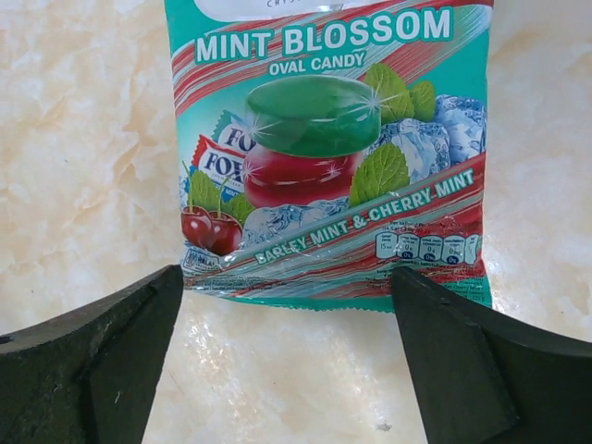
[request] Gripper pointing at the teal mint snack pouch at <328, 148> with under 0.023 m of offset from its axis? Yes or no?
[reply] No
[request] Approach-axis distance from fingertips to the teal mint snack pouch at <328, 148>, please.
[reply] Around 0.026 m
